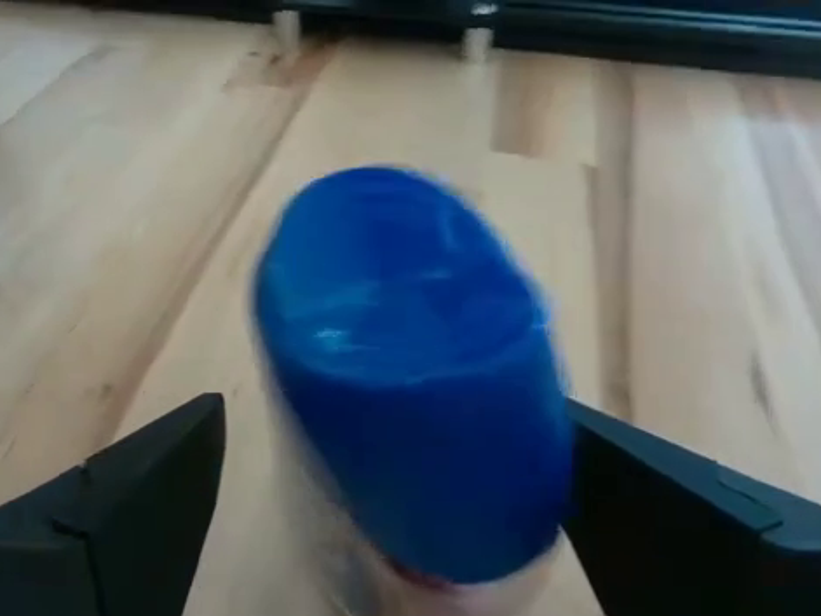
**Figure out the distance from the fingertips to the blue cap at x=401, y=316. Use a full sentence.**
The separation between the fingertips and the blue cap measures 38 millimeters.

